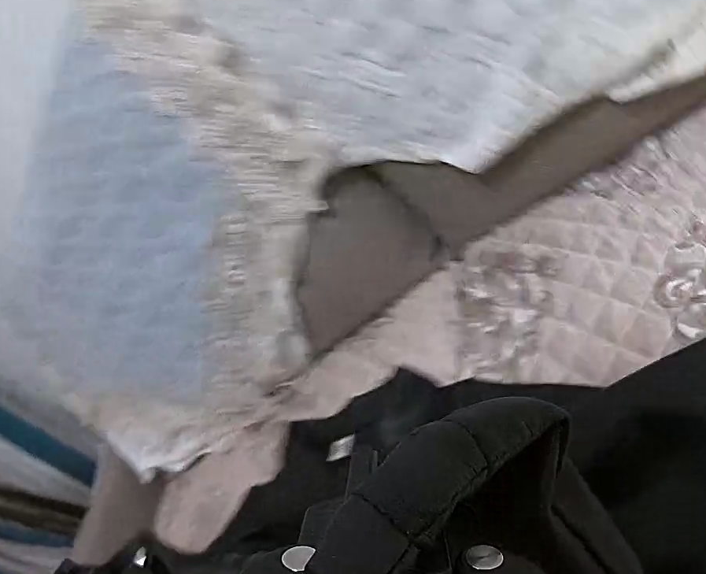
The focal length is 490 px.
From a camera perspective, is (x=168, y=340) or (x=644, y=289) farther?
(x=168, y=340)

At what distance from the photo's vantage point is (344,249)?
51.2 centimetres

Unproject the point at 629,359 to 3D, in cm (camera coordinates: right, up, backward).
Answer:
(17.0, -4.1, -26.2)

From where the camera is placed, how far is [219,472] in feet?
2.19

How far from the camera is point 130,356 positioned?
0.67 m

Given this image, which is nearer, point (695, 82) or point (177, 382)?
point (695, 82)

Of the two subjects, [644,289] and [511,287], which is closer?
[644,289]

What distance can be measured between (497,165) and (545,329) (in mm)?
149

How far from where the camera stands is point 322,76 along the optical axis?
0.41m

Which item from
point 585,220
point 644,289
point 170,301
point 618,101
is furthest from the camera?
point 170,301

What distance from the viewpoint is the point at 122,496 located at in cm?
80.5

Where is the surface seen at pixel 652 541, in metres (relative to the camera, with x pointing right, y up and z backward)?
(0.132, -0.110, -0.163)

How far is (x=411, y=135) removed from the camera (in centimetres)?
41.2

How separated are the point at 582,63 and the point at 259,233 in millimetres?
346

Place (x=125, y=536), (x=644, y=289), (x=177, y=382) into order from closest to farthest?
(x=644, y=289) → (x=177, y=382) → (x=125, y=536)

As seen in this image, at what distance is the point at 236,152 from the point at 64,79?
276 mm

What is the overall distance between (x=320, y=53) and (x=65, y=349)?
66.7cm

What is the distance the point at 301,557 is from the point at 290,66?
0.42 m

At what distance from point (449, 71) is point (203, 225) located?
0.30 metres

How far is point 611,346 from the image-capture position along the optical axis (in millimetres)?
280

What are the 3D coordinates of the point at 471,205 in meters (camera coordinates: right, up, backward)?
(0.112, 0.079, -0.451)

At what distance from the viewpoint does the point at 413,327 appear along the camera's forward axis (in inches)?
19.63

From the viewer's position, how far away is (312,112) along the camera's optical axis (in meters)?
0.43
